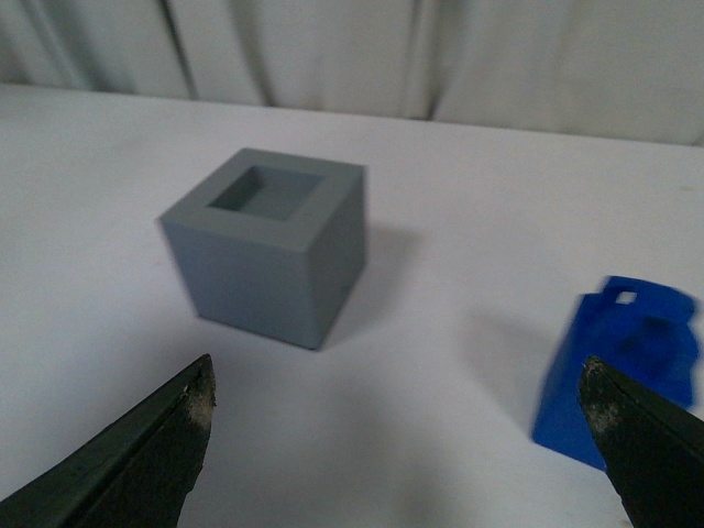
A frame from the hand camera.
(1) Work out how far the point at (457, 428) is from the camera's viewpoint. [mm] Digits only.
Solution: 230
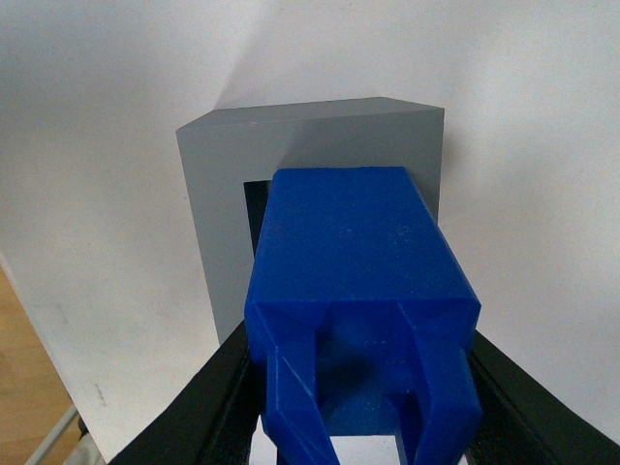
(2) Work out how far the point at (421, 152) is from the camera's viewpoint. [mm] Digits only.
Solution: 131
